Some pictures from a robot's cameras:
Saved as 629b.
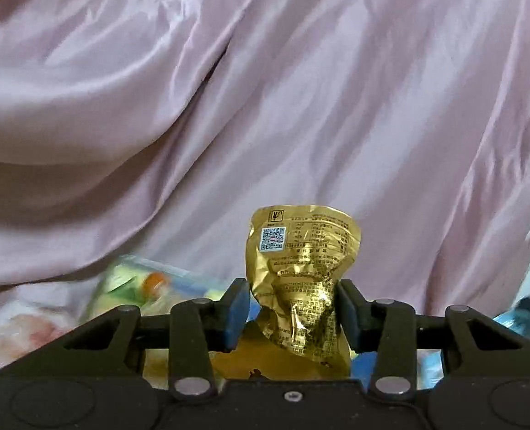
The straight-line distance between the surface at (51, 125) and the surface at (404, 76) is 44.8 cm.
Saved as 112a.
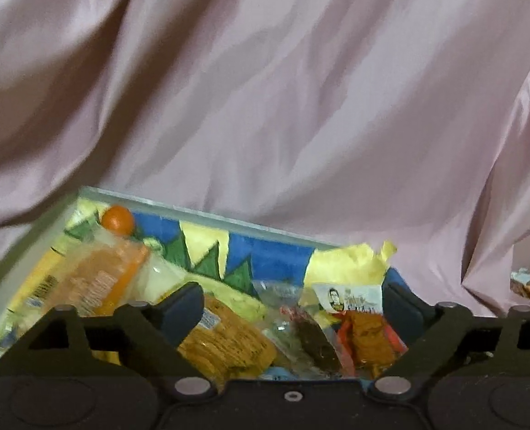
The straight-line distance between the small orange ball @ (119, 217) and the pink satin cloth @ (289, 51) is 24.0 cm.
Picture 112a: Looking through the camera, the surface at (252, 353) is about 19.0 cm away.
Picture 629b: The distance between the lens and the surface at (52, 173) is 25.6 cm.
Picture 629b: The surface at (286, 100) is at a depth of 44.5 cm.
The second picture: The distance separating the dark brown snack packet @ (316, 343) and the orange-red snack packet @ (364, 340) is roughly 6.0 cm.
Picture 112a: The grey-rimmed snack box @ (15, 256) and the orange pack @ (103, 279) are 9.9 cm apart.
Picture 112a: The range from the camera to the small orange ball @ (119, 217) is 31.0 cm.
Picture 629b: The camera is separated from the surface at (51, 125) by 19.2 cm.
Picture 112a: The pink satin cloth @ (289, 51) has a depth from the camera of 32.6 cm.
